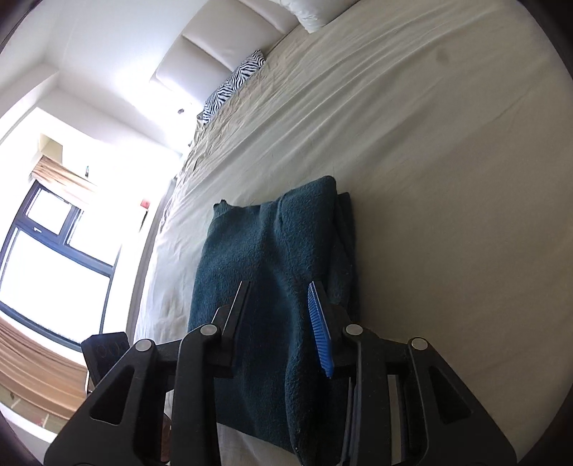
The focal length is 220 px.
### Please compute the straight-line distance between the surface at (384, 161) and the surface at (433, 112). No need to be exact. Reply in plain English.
Roughly 90 millimetres.

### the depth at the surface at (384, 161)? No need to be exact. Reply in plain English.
The depth is 211 millimetres.

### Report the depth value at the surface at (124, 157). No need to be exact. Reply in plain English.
It's 1812 millimetres away.

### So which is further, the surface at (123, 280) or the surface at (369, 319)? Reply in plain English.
The surface at (123, 280), I'd say.

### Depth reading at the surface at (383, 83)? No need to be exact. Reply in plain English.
246 millimetres, roughly.

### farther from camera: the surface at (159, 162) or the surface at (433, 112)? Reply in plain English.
The surface at (159, 162) is further.

